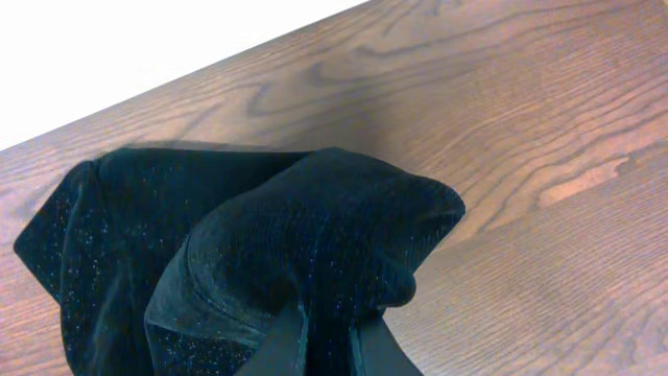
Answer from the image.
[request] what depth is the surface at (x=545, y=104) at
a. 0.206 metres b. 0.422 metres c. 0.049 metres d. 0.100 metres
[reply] b
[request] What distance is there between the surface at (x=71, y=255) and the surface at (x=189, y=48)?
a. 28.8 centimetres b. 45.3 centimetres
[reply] a
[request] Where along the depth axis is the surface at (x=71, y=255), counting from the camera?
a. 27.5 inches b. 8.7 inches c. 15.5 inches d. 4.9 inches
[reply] c
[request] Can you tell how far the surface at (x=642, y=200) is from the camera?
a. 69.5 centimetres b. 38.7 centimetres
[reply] b
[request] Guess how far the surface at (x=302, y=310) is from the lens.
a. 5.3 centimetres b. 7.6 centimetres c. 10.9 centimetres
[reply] b
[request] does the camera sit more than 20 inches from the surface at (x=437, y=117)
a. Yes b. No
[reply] b
